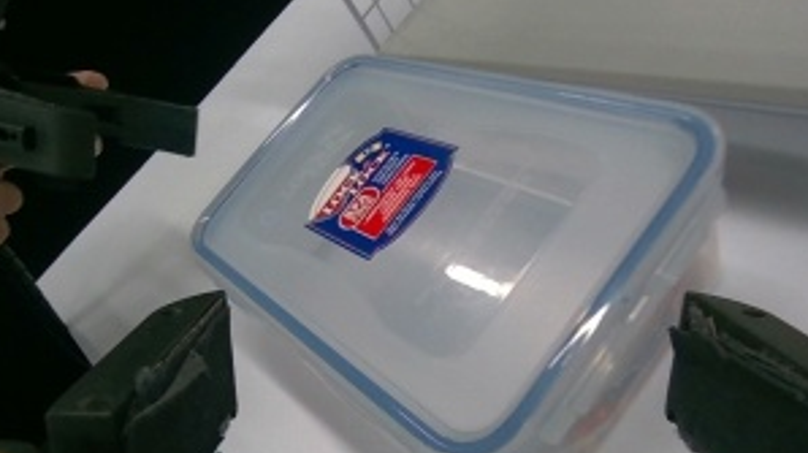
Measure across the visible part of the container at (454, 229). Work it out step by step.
Physical size ≈ 12.5 cm
Opposite edges: (348, 403), (570, 88)
Size in the image = √((570 - 348)² + (403 - 88)²) = 385 px
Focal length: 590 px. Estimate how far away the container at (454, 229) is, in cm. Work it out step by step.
Distance from the camera = focal length × physical size / size in the image = 590 × 12.5 / 385 = 19.2 cm
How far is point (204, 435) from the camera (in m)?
0.08
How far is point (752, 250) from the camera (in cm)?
20.8
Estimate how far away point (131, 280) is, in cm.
40.2
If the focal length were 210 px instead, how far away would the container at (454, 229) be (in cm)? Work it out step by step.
Distance from the camera = focal length × physical size / size in the image = 210 × 12.5 / 385 = 6.8 cm
